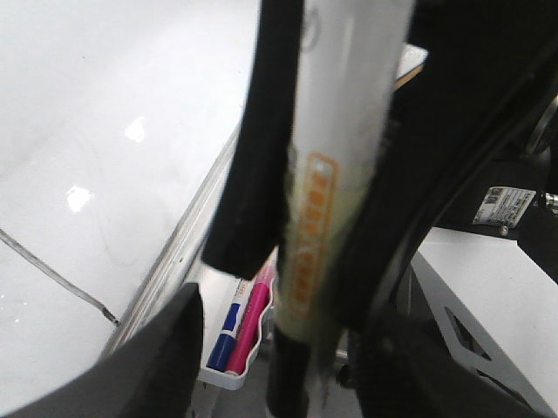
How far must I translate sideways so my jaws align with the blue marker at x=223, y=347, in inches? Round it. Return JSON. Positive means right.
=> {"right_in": -2}
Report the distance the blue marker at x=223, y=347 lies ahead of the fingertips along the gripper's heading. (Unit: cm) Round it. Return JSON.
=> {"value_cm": 22}
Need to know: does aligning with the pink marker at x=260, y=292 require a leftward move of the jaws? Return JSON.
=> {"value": true}
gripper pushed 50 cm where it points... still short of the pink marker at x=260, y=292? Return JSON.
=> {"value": false}
